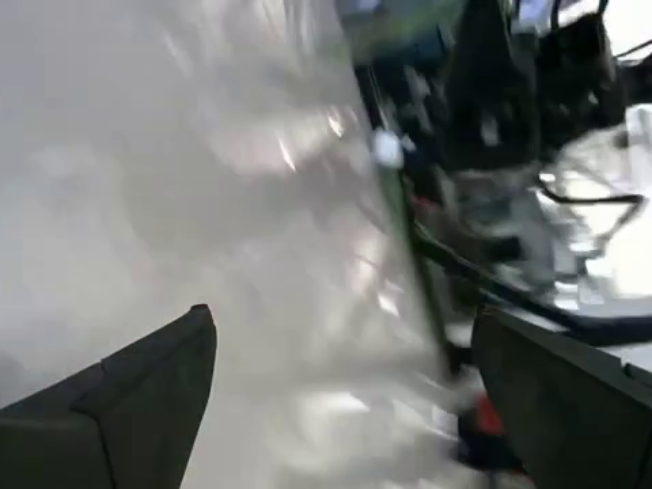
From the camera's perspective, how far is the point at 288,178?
0.286m

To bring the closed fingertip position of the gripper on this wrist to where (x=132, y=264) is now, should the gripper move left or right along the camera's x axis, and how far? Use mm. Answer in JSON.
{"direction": "left", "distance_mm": 69}

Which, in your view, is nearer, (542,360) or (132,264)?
(542,360)

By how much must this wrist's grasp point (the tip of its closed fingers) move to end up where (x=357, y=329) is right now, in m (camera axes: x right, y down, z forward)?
(0.019, 0.047, 0.239)

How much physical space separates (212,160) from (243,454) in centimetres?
12.8

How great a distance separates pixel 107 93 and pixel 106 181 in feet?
0.111

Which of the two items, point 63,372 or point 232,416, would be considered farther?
point 232,416

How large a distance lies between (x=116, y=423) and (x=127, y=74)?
0.141m

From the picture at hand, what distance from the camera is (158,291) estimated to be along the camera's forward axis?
0.490 ft

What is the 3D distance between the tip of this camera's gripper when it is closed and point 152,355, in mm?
50

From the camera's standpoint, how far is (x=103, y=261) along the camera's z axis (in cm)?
13.0

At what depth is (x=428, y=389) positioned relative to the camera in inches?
21.83

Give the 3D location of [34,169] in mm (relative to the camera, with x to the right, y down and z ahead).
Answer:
(-79, -20, 115)

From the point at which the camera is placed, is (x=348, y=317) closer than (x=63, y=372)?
No

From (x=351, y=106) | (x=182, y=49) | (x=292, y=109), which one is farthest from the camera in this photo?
(x=351, y=106)

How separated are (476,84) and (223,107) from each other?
17.6cm

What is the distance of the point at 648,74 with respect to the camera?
0.432 meters

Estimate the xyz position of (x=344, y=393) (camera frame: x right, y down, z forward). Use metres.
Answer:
(0.012, 0.098, 0.290)

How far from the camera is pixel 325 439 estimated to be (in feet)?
0.809

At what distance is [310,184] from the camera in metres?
0.324

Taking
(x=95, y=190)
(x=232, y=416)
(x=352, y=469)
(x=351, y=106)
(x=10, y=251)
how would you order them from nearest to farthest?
(x=10, y=251) → (x=95, y=190) → (x=232, y=416) → (x=352, y=469) → (x=351, y=106)

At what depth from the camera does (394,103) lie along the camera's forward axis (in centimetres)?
68.6

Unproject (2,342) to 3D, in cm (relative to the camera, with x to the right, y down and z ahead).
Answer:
(-7.5, 2.3, 9.7)

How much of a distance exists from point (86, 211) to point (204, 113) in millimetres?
95

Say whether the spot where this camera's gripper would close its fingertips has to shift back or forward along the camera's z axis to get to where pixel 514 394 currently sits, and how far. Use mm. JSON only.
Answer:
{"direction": "back", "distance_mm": 21}

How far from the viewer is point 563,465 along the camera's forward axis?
0.076 meters

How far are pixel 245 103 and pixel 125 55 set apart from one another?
0.095m
